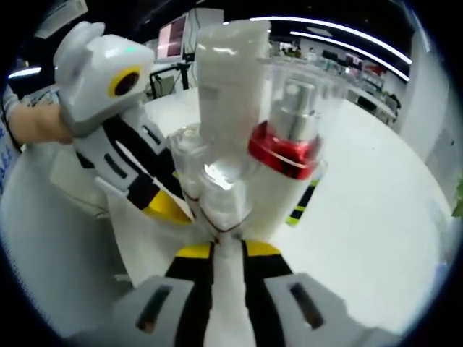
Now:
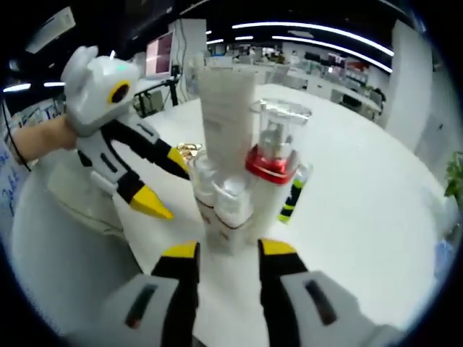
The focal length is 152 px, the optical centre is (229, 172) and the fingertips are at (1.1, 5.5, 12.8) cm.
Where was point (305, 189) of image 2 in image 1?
[318, 189]
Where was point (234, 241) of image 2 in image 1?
[225, 248]
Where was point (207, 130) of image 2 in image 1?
[202, 100]
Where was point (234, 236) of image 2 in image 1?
[225, 240]
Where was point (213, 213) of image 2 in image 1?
[199, 208]
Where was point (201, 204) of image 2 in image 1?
[188, 196]
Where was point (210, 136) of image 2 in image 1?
[205, 106]
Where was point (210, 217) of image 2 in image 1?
[196, 213]
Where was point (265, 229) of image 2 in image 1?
[268, 233]
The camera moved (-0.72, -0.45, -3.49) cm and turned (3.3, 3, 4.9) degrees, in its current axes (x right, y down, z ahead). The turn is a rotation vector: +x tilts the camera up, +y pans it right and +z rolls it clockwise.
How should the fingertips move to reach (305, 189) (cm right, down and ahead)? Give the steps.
Same point in image 1: (318, 189)
Lens distortion: too large to triangulate
Depth by eye ≈ 24.9 cm
Right of the camera ≈ 13.7 cm
Down from the camera ≈ 3.1 cm
Offset = (right, down, depth) − fingertips = (13.7, 3.1, 24.9) − (1.1, 5.5, 12.8) = (12.6, -2.4, 12.1) cm
Would closing now pinch that exact spot? no
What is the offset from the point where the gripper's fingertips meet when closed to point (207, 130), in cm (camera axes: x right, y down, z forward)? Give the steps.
Same point in image 1: (202, 100)
Lens distortion: small
Without the rotation = (202, 100) rotated by (-3.3, -3, -4.9) degrees = (189, 113)
Shift in x = 189 − 207 = -18 px
Pixels from centre = 189 − 229 = -40 px
Depth = (focal length × move right − pixels from centre × move ahead) / shift = (152 × (-0.72) − (-40) × (-3.49)) / (-18) = (-109.44 − 139.6) / (-18) = -249.04 / (-18) = 13.8 cm
Right of the camera ≈ -2.1 cm
Down from the camera ≈ -4.0 cm
Offset = (right, down, depth) − fingertips = (-2.1, -4.0, 13.8) − (1.1, 5.5, 12.8) = (-3.2, -9.5, 1.0) cm
Would closing now pinch that exact spot? no
